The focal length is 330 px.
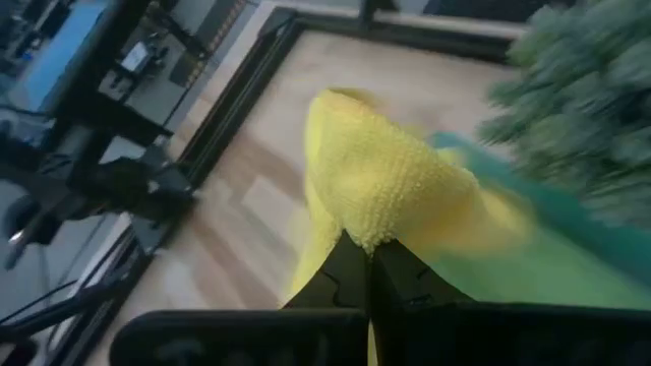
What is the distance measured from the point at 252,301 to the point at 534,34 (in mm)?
354

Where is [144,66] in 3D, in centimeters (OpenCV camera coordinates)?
(-163.9, -106.9, 294.9)

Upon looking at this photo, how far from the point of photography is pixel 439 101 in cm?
33.8

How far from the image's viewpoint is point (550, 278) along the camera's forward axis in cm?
21.0

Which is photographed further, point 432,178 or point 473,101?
point 473,101

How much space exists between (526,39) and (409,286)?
18.5 cm

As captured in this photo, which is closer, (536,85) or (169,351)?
(169,351)

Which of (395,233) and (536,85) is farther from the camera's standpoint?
(536,85)

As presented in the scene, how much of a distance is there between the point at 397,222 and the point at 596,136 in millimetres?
125

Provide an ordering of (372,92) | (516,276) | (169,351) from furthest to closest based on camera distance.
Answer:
(372,92) → (516,276) → (169,351)

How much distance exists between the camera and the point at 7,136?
374 mm

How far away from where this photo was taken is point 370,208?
0.099m

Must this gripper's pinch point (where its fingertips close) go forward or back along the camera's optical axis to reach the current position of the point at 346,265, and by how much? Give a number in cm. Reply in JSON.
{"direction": "back", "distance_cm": 3.2}

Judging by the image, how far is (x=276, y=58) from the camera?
0.522 meters

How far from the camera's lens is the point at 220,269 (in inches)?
16.72

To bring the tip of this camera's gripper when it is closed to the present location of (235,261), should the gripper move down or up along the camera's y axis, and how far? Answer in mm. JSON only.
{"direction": "down", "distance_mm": 78}

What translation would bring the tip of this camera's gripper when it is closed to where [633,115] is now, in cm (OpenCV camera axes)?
(12.6, -4.9, 3.6)

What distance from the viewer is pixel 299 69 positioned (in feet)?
1.612

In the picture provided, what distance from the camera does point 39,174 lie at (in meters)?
0.387

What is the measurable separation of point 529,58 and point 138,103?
328.2 centimetres

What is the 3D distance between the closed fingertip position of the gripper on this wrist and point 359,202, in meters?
0.015

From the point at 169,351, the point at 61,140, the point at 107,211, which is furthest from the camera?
the point at 61,140

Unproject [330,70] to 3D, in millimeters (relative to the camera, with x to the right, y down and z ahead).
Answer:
(5, -157, 452)

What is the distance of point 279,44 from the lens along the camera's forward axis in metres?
0.521

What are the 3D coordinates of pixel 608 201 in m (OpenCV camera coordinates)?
(0.138, 0.008, 0.160)

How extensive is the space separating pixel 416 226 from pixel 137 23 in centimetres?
90.5
